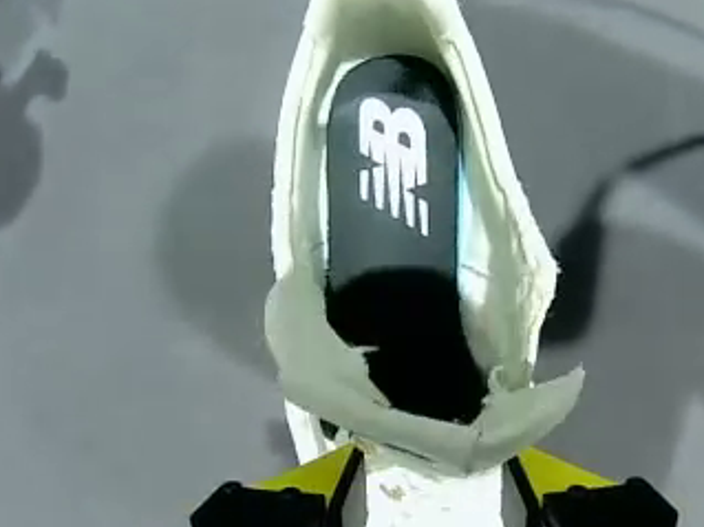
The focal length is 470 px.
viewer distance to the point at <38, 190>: 25.3 centimetres
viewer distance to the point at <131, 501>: 23.5 centimetres
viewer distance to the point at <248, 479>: 23.0 centimetres
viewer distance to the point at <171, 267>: 24.1 centimetres
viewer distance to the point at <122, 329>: 24.2 centimetres
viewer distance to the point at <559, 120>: 23.0 centimetres
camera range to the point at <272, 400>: 23.2 centimetres
